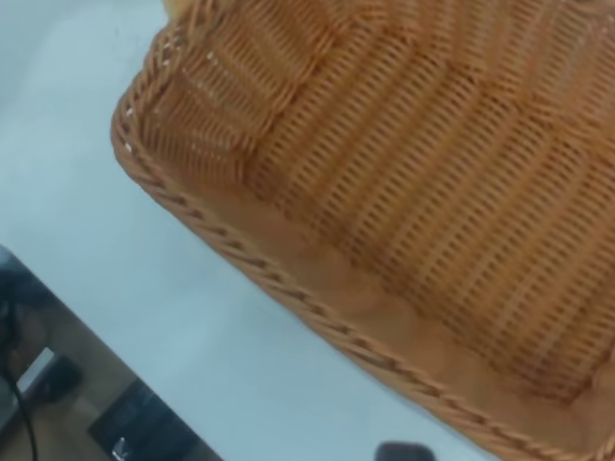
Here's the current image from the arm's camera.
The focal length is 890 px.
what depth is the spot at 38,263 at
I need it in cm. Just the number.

53.4

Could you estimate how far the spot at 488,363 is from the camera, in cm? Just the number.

44.9

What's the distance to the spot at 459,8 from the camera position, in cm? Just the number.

47.5

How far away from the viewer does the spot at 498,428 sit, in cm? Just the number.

36.9

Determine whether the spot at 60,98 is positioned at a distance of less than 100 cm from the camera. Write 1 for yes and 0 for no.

1

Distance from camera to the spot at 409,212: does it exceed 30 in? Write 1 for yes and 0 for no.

0

